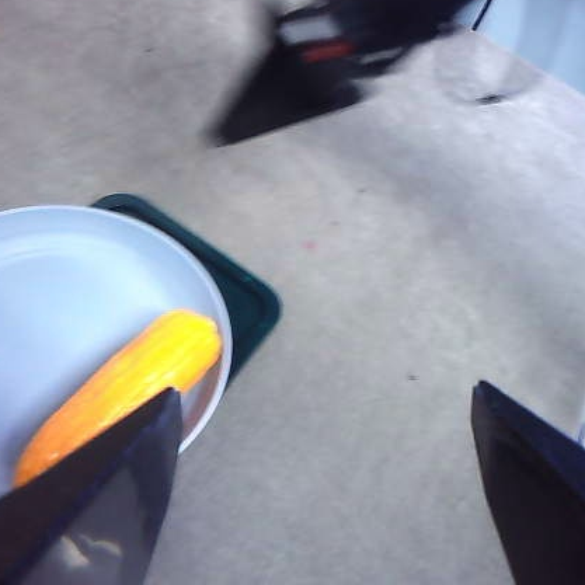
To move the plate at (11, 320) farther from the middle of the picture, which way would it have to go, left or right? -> Left
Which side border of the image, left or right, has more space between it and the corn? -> Right
